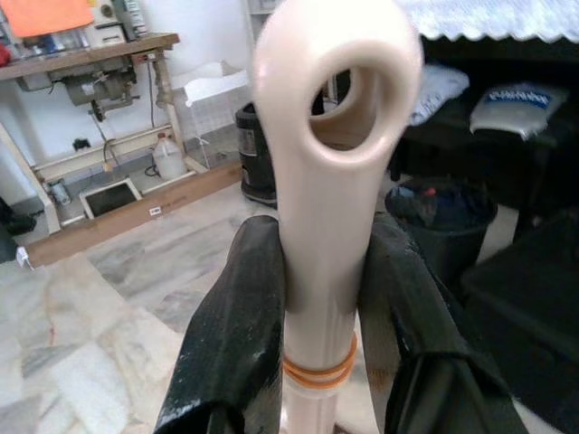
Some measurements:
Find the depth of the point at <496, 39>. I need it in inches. 34.2
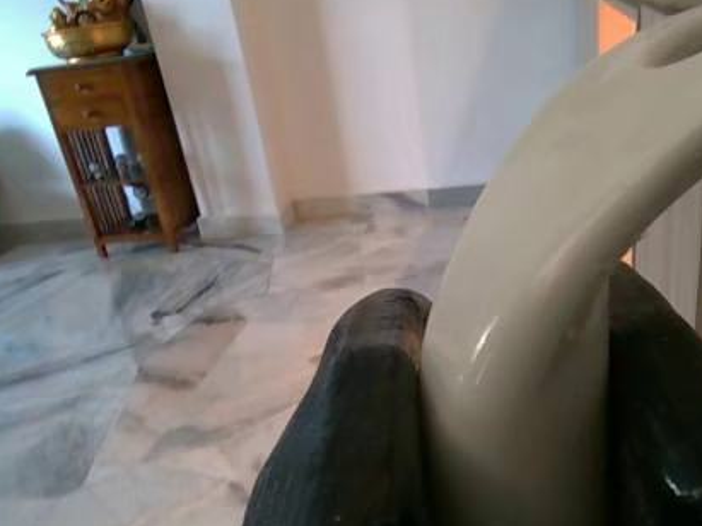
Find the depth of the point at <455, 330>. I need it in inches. 2.7
